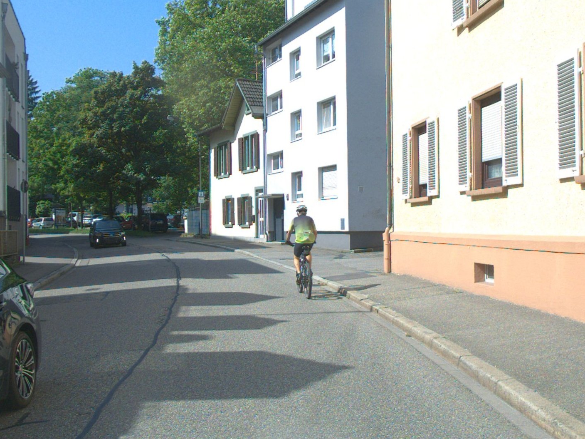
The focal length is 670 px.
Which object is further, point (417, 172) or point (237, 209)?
point (237, 209)

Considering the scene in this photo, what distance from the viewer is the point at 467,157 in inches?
468

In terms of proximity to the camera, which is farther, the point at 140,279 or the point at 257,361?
the point at 140,279

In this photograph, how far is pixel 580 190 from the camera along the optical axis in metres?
8.44

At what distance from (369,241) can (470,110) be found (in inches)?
654

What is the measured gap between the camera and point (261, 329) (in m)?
9.54

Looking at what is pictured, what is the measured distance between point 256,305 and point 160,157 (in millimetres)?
44087

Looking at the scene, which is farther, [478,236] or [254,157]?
[254,157]

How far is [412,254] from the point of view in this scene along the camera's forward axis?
14991mm

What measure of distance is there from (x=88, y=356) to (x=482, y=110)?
7580 mm

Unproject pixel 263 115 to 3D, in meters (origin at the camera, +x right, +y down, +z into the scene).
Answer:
(-1.55, -5.25, 35.77)

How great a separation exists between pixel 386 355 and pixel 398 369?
73cm

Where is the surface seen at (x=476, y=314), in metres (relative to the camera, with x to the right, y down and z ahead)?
(2.58, 1.27, 9.35)

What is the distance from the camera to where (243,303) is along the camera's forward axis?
40.7 ft

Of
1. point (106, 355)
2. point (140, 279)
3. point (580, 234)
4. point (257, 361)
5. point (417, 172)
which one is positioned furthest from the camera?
point (140, 279)

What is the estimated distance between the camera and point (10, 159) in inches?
1313

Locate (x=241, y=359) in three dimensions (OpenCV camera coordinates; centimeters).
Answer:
(-56, 147, 743)

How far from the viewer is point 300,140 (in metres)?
31.9

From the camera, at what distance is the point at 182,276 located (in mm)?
18077

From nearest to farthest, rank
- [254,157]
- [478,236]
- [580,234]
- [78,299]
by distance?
[580,234] < [478,236] < [78,299] < [254,157]

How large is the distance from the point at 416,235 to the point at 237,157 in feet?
87.1

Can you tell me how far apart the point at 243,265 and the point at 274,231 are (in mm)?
13743

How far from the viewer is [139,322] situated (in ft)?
33.7
